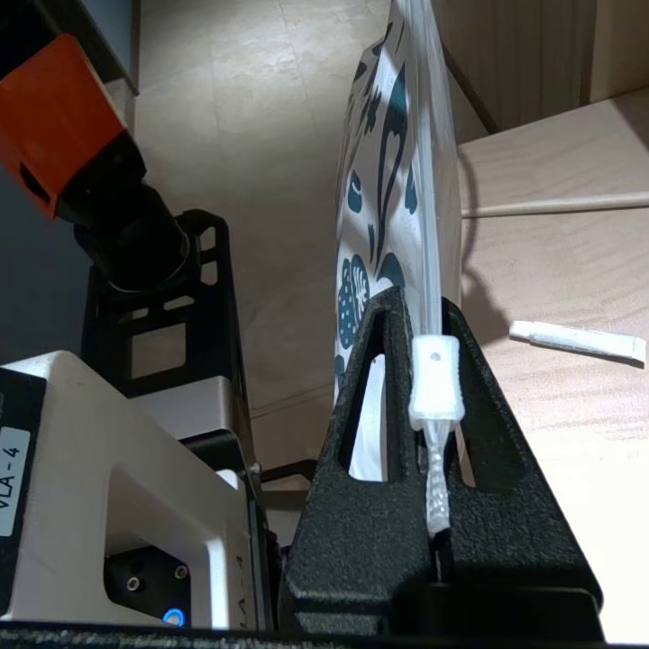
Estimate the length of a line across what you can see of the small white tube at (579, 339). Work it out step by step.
Real size: about 7.5 cm
Edge pixels: (511, 327), (644, 351)
Size in the image = sqrt((644 - 511)^2 + (351 - 327)^2) = 135 px
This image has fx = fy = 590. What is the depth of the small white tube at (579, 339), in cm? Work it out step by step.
Distance = focal length * real size / size in the image = 590 * 7.5 / 135 = 32.8 cm
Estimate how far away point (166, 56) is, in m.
2.339
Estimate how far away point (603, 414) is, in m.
0.317
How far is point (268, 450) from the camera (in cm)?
119.4
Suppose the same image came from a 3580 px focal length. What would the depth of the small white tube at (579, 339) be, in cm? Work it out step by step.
Distance = focal length * real size / size in the image = 3580 * 7.5 / 135 = 198.9 cm
